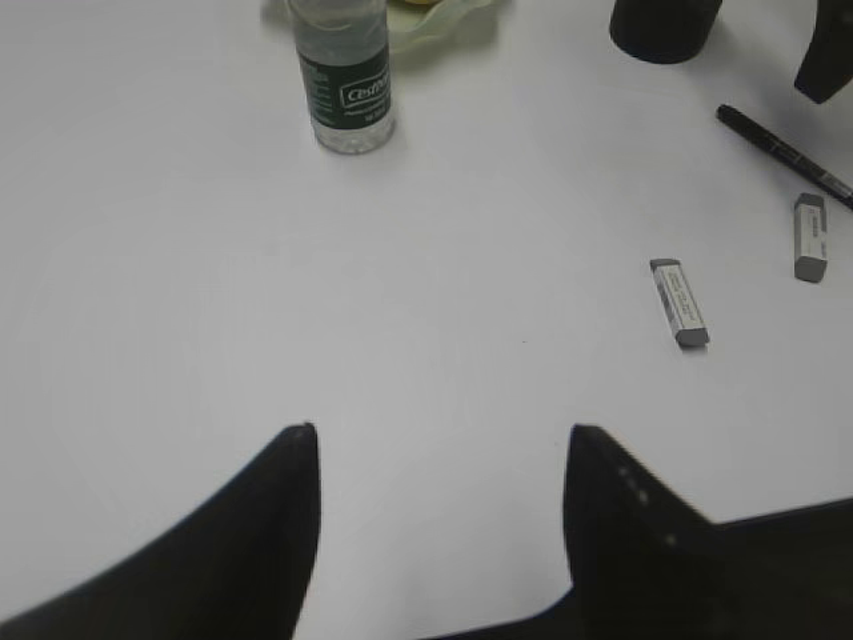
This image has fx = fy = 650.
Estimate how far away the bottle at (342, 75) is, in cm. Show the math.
Physical size ≈ 5.5 cm
Opposite edges: (302, 78), (387, 72)
Size in the image = √((387 − 302)² + (78 − 72)²) = 85 px
Distance from the camera = focal length × physical size / size in the image = 650 × 5.5 / 85 = 42.1 cm
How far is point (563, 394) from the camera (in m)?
0.368
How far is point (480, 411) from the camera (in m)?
0.361
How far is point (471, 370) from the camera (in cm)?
37.5
